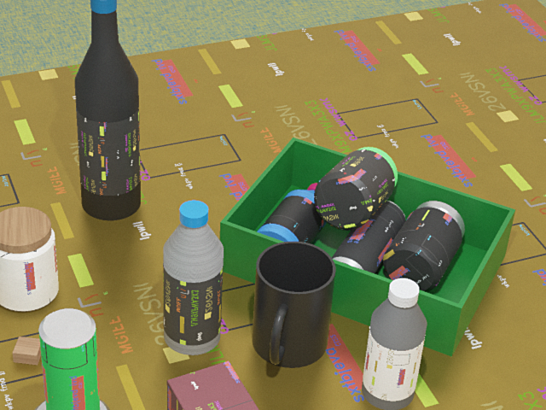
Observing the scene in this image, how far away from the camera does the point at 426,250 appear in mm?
1405

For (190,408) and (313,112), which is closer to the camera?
(190,408)

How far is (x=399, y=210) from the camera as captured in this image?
1.50m

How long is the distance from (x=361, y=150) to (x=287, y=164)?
5.01 inches

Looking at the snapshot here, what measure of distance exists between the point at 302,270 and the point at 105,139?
0.29 m

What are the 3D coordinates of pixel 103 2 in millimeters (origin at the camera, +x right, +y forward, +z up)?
(-191, 1364, 228)

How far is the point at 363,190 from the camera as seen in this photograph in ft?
4.59

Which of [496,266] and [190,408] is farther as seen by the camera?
[496,266]

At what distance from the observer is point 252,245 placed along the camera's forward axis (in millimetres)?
1419

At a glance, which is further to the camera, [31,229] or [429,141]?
[429,141]

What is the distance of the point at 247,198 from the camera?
146.6cm

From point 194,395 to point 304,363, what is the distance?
7.10 inches

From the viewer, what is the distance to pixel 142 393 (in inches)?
51.40

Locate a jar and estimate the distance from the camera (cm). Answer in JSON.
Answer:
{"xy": [356, 188], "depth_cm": 139.9}

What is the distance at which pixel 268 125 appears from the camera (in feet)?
5.63

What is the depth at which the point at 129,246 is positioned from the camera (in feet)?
4.90

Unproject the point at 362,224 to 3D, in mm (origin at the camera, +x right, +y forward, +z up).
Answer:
(104, 1418, -22)

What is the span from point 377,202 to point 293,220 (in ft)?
0.34
